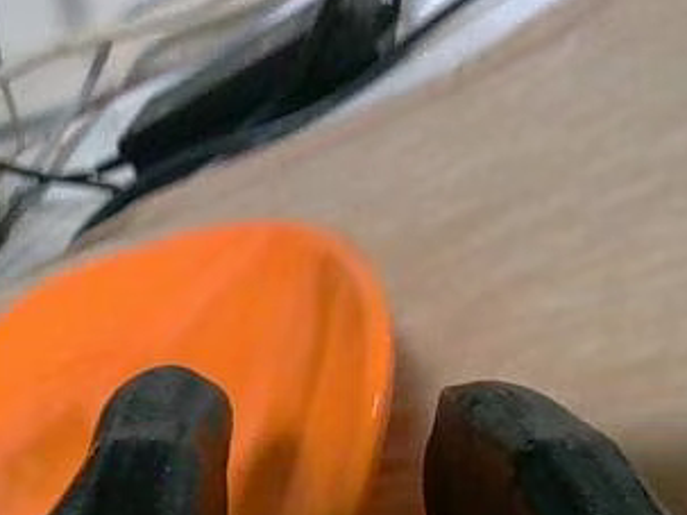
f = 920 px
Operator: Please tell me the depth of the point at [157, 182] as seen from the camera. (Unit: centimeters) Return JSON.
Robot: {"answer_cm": 41.3}
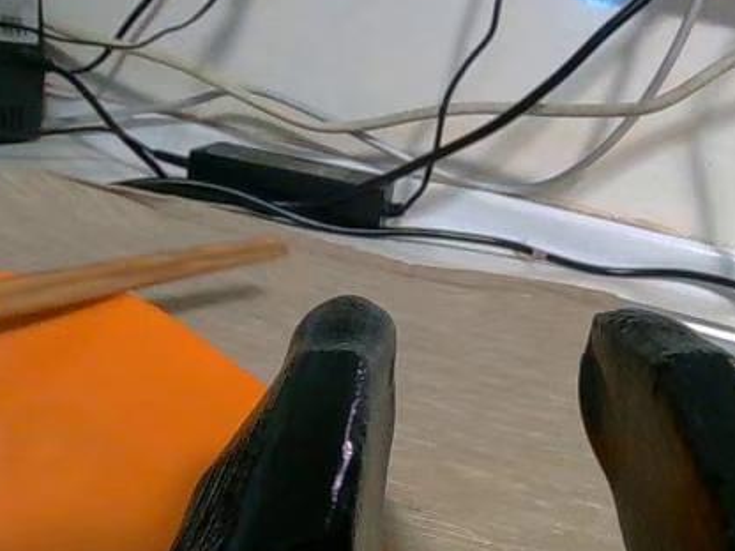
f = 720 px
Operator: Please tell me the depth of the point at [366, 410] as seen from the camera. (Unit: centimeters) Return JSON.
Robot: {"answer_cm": 7.1}
